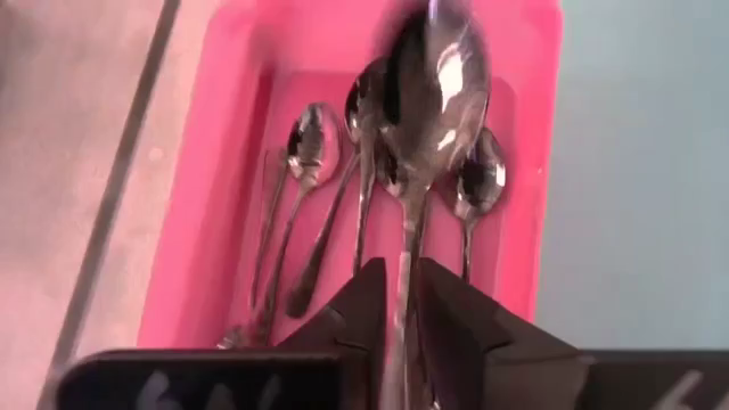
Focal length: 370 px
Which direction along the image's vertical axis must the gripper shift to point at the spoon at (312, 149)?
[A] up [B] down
A
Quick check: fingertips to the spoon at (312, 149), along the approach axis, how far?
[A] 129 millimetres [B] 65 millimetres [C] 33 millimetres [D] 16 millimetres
A
